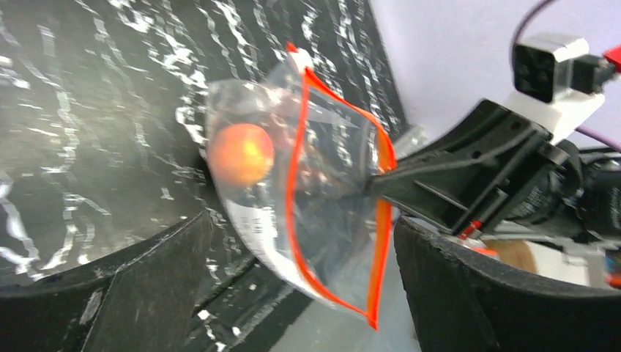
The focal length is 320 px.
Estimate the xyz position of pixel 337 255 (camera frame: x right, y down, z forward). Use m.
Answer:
(0.026, 0.060, 0.251)

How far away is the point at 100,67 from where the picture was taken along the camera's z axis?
0.325m

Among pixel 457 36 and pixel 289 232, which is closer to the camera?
pixel 289 232

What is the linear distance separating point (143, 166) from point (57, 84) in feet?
0.353

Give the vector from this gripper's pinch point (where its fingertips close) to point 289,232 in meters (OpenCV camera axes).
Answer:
(-0.009, 0.020, 0.079)

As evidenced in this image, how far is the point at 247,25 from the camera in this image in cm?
46.0

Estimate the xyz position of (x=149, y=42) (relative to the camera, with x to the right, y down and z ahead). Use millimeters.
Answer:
(-178, -157, 361)

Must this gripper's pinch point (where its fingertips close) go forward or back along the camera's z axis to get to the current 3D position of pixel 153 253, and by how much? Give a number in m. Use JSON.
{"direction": "back", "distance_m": 0.055}

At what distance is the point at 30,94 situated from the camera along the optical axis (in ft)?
0.931

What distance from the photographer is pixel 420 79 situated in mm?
750

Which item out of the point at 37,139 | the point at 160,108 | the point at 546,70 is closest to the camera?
the point at 546,70

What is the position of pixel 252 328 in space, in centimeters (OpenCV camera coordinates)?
(-7.2, 20.4, 42.9)

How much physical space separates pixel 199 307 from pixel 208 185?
15.0cm

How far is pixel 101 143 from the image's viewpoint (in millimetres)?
321

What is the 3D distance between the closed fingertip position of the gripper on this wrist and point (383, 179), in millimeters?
106

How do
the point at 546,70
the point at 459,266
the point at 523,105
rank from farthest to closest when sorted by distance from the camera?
the point at 523,105 → the point at 546,70 → the point at 459,266

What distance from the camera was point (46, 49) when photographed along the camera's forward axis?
294 millimetres

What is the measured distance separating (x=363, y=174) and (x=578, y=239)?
0.198 metres

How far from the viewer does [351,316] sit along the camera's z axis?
1.908ft

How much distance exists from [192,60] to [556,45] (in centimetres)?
36.7

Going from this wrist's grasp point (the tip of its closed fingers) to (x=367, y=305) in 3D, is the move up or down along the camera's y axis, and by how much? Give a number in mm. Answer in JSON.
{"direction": "down", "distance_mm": 86}

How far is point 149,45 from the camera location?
36.0 cm

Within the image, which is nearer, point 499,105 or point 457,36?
point 499,105

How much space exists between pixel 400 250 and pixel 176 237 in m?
0.091

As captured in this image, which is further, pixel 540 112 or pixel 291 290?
pixel 291 290

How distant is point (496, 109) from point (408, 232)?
17.1 centimetres

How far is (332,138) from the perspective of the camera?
0.223m
